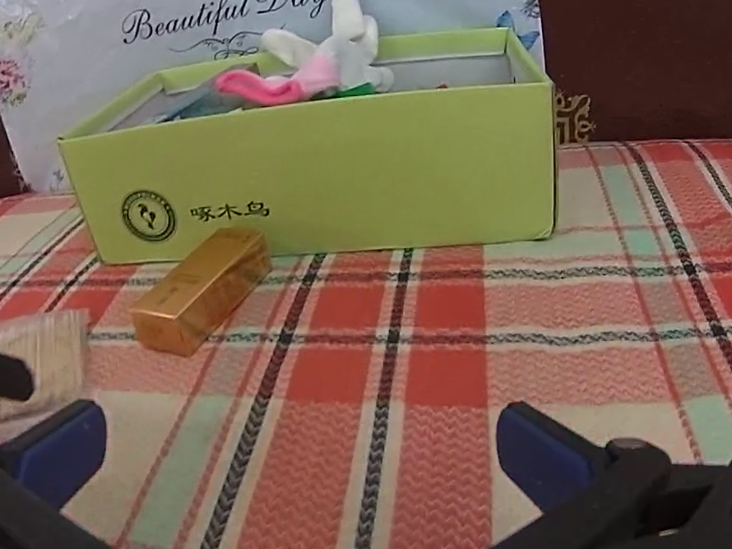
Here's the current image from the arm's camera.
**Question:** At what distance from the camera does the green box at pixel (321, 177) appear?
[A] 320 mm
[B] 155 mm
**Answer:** A

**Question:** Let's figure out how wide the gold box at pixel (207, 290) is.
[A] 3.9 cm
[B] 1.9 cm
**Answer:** A

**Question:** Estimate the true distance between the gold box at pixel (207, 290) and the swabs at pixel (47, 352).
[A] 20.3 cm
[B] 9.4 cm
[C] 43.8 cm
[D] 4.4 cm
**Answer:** B

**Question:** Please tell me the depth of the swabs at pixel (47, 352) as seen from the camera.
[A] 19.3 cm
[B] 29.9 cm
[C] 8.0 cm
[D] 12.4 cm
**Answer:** B

